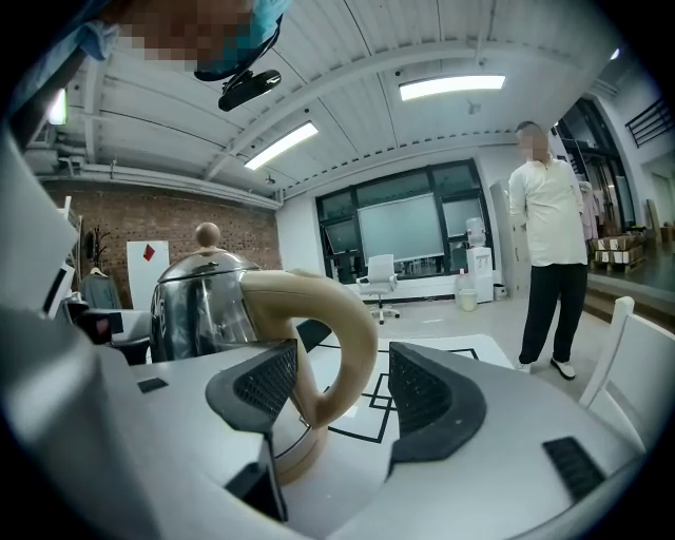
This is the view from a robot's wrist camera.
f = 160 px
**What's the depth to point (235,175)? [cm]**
253.0

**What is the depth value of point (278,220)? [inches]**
155.6

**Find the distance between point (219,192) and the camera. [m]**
2.329

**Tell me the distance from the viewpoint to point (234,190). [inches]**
97.1

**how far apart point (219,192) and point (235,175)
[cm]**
48.8

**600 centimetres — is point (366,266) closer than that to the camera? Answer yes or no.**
Yes

